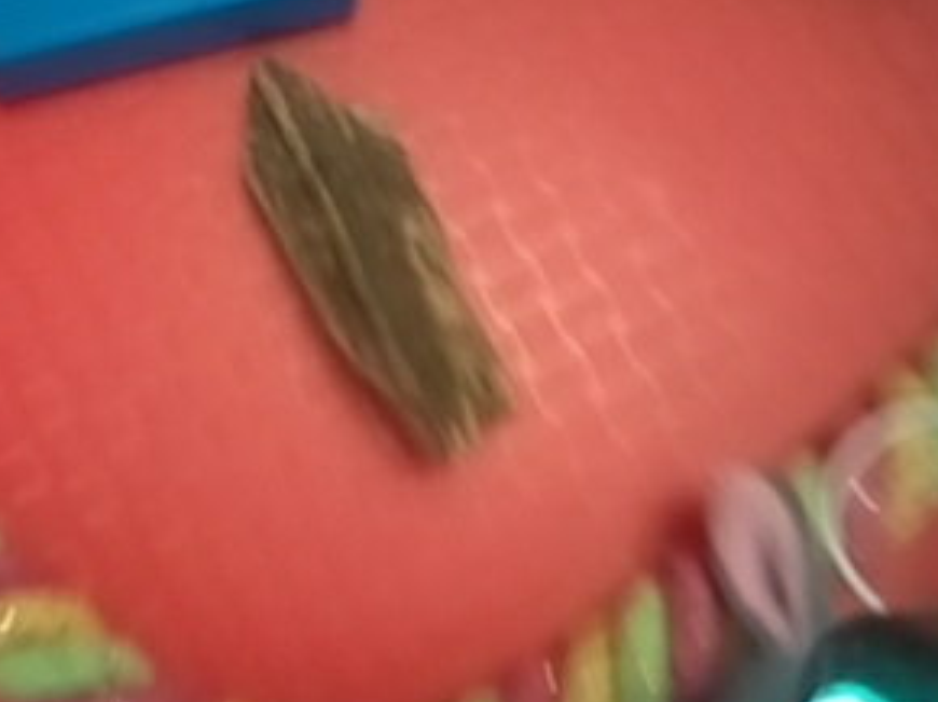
**Question:** What is the length of the wood chip at its widest or tallest, whichever is longer?
a. 4.1cm b. 10.6cm c. 6.6cm
**Answer:** c.

**Question:** Hey, how wide's the wood chip?
a. 1.0cm b. 0.5cm c. 2.2cm
**Answer:** c.

